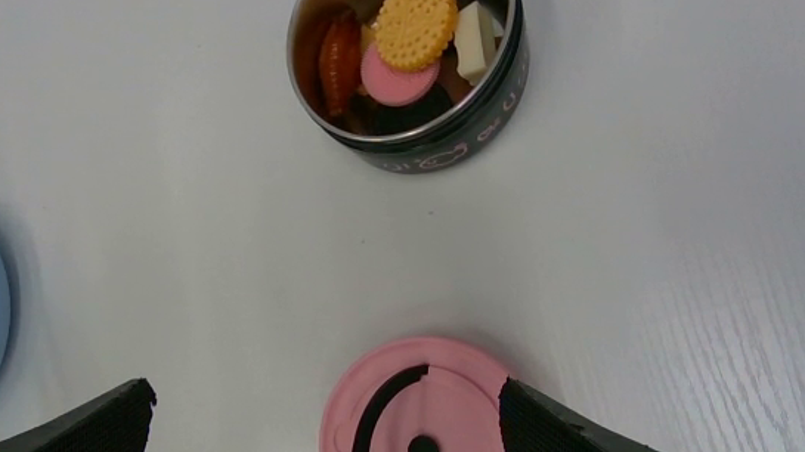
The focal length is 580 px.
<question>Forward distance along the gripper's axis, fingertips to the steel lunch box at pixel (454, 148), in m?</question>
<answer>0.176 meters</answer>
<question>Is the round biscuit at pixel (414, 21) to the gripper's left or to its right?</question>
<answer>right</answer>
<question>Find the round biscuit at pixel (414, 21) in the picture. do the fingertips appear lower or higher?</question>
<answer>lower</answer>
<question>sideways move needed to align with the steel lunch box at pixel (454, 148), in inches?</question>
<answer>2.6 inches to the right</answer>
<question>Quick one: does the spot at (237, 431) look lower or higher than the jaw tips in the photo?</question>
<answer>lower</answer>
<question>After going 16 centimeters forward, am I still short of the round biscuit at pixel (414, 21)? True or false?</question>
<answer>true</answer>
